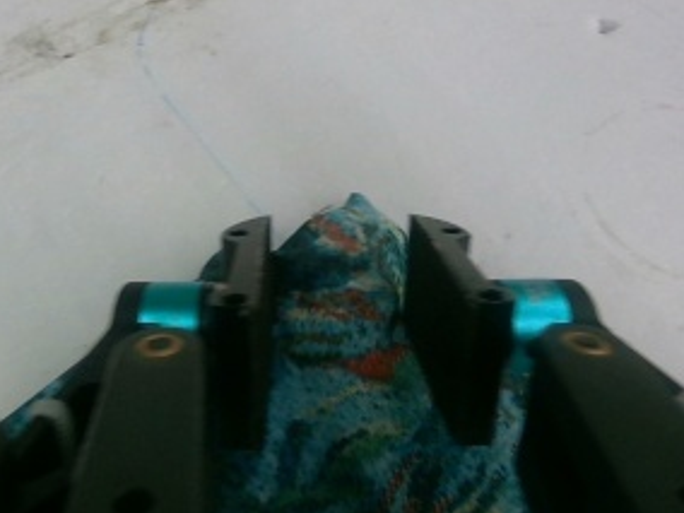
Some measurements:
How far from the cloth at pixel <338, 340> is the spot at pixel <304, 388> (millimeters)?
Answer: about 10 millimeters
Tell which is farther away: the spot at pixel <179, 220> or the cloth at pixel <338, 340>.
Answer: the spot at pixel <179, 220>
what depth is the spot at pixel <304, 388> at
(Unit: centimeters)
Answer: about 8.7 centimeters
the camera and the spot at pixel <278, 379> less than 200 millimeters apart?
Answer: yes
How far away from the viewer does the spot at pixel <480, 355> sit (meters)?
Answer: about 0.077 meters
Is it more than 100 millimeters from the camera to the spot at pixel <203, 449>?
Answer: no
